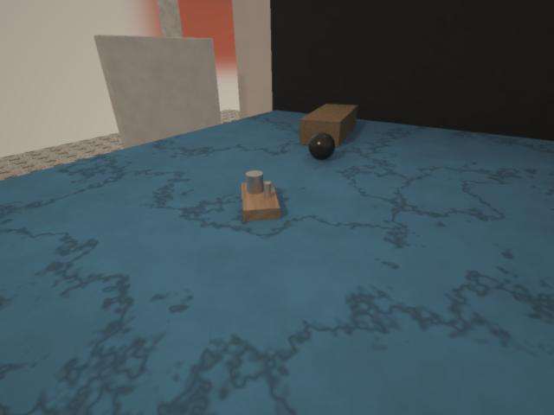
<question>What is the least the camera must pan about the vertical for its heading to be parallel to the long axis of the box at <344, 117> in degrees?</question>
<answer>23 deg</answer>
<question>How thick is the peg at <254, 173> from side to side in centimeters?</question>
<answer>1.9 cm</answer>
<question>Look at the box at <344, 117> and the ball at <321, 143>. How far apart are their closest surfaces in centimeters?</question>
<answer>5.0 cm</answer>
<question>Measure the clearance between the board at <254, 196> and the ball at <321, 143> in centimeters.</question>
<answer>12.3 cm</answer>
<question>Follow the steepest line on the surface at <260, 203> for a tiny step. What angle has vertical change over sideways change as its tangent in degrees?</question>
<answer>0 deg</answer>
